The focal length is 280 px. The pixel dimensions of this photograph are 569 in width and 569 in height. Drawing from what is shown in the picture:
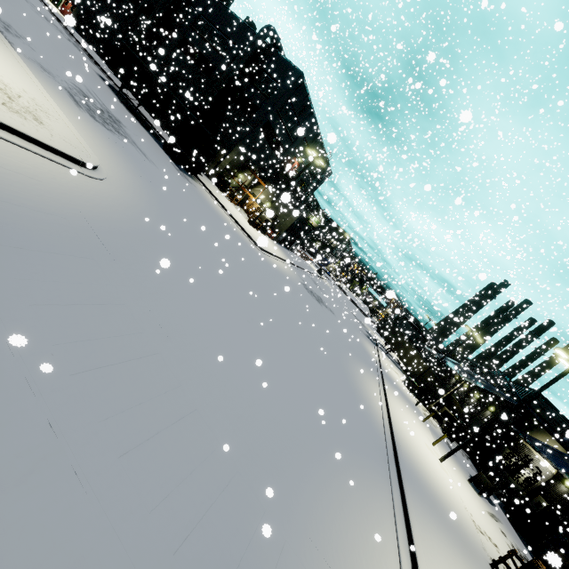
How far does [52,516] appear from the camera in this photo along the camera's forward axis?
3016mm

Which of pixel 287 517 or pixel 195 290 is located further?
pixel 195 290

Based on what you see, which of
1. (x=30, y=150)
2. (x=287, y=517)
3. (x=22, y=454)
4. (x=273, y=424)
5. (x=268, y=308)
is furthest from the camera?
(x=268, y=308)

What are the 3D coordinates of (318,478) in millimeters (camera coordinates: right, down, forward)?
(864, 4905, 7184)

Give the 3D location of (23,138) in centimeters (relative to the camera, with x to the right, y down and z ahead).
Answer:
(-733, -411, 799)

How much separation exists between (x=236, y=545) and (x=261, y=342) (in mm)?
6645

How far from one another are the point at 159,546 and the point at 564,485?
136 feet

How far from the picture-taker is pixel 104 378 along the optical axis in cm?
464

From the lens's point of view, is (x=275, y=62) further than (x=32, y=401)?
Yes

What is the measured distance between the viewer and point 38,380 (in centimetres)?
387

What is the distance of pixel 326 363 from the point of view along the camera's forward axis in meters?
15.5

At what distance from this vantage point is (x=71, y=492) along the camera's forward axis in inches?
129

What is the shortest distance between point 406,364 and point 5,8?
5188 centimetres

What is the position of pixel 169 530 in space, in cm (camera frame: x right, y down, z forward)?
(-152, 325, 376)

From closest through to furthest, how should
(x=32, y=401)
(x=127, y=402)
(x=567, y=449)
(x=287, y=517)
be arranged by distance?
(x=32, y=401) < (x=127, y=402) < (x=287, y=517) < (x=567, y=449)

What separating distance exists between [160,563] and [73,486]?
55.1 inches

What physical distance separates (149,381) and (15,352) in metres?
2.03

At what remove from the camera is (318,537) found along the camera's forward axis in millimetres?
5727

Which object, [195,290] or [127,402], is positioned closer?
[127,402]

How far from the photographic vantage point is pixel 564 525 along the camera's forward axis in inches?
990

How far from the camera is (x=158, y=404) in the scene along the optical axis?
509cm

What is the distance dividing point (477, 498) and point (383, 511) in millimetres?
17008

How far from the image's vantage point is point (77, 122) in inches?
509
